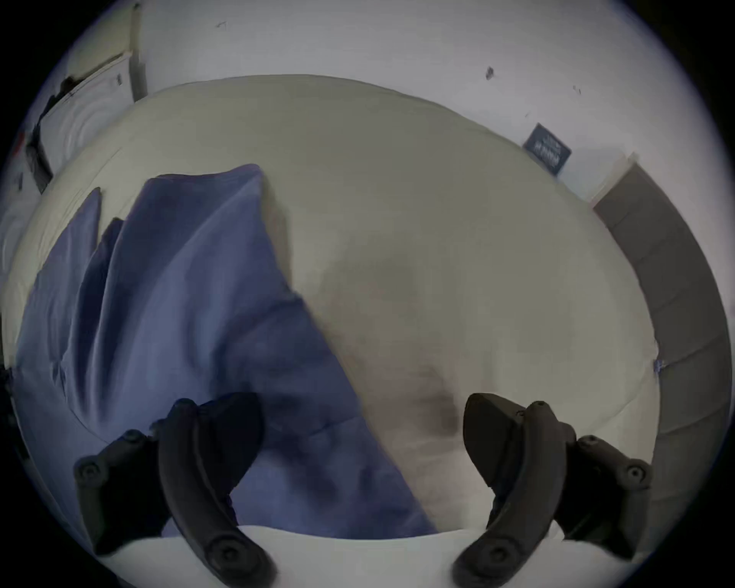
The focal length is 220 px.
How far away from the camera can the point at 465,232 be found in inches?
5.28

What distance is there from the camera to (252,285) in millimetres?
96

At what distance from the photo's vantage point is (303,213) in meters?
0.120

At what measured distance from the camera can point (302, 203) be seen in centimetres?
12.3

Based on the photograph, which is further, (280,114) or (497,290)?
(280,114)

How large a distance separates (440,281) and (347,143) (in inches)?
5.49

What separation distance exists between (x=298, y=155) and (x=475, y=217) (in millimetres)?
143

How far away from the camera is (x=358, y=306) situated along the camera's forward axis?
10.4 cm

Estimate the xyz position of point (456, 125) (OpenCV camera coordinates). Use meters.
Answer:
(0.120, -0.228, 0.219)

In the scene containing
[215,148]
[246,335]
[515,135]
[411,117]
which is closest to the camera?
[246,335]

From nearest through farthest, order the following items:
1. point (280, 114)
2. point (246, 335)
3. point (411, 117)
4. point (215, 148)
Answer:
point (246, 335)
point (215, 148)
point (280, 114)
point (411, 117)

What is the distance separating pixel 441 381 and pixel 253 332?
9.2 centimetres

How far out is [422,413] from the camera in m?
0.092

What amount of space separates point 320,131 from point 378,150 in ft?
0.196

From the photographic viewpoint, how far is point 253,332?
8.8 cm

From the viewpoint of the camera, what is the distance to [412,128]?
18.7cm

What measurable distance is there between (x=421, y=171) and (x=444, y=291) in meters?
0.103

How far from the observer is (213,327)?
85mm

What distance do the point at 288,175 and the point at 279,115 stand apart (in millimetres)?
126

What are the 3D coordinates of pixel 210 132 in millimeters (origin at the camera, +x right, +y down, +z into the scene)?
(-171, -177, 151)

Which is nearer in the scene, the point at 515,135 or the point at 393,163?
the point at 393,163

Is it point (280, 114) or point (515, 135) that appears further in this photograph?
point (515, 135)

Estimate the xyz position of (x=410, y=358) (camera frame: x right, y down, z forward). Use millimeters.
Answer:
(21, 31, 101)
